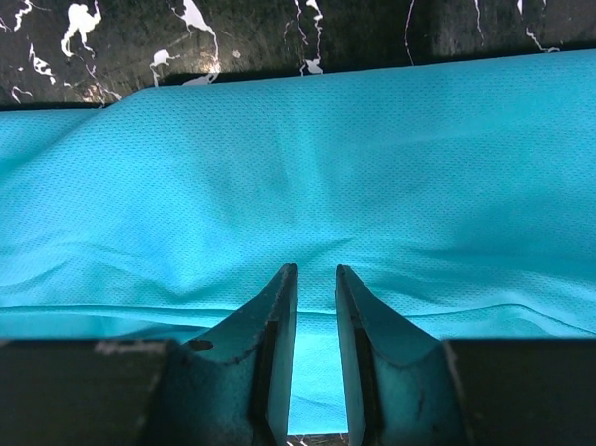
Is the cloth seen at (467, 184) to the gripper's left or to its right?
Right.
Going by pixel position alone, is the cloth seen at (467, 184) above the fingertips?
Yes.
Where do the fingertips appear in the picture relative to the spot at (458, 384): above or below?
Above.
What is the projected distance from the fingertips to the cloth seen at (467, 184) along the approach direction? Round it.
Around 3 cm.
